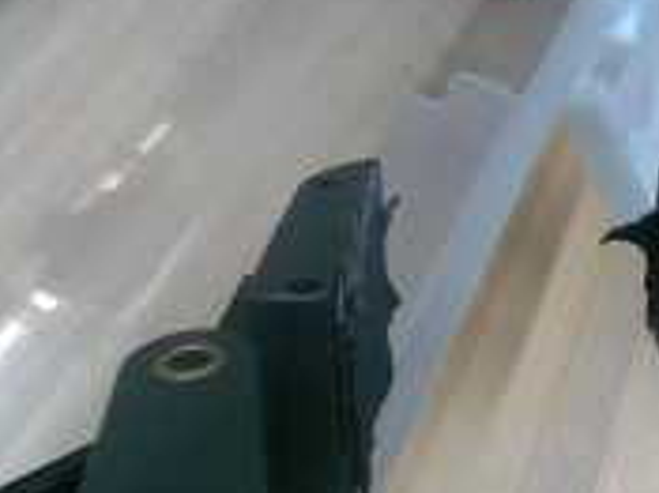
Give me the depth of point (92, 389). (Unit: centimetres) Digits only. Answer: 19.6
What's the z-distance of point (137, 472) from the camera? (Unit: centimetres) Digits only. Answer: 6.5
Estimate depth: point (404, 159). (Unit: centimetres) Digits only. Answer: 12.8
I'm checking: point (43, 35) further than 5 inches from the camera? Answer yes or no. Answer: yes
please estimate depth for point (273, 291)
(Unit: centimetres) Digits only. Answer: 8.2
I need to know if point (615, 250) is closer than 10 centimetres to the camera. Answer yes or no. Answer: no
